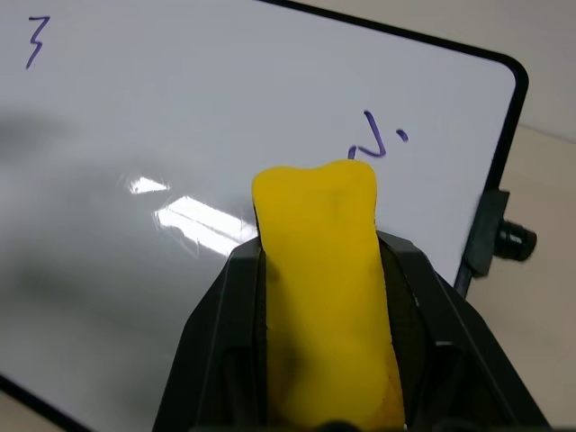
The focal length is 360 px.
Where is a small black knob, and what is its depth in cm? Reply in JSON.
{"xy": [513, 240], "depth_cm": 13.5}
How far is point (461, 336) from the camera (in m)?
0.064
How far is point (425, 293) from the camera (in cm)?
7.0
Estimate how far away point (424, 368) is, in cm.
6.6
